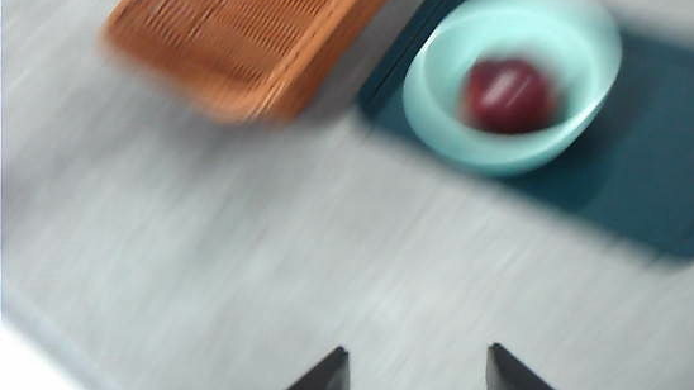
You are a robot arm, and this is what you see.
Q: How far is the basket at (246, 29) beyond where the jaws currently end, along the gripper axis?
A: 16.6 inches
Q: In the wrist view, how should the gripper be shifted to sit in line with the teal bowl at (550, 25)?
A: Right: 3.4 inches / up: 2.3 inches
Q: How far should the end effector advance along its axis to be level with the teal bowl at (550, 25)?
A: 11.4 inches
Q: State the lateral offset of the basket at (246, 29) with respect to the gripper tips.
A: Left: 5.8 inches
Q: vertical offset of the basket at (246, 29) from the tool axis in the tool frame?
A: Up: 2.1 inches
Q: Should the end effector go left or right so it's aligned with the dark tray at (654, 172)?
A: Right
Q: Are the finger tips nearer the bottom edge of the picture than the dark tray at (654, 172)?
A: Yes
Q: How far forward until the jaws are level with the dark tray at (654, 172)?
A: 9.5 inches
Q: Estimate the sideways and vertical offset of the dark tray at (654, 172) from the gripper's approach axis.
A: Right: 5.8 inches / down: 1.0 inches
